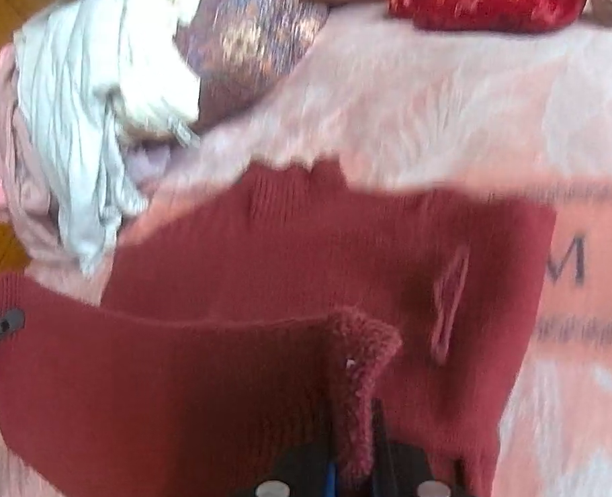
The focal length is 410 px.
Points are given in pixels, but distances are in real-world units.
pixel column 309, row 138 / pixel column 89, row 192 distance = 12.2 inches
pixel column 603, row 418 depth estimate = 6.5 inches
depth of pixel column 443, row 3 = 19.2 inches
pixel column 91, row 193 / pixel column 603, row 418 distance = 23.7 inches
pixel column 272, row 39 / pixel column 168, row 371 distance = 18.2 inches
pixel column 309, row 138 depth estimate = 18.8 inches
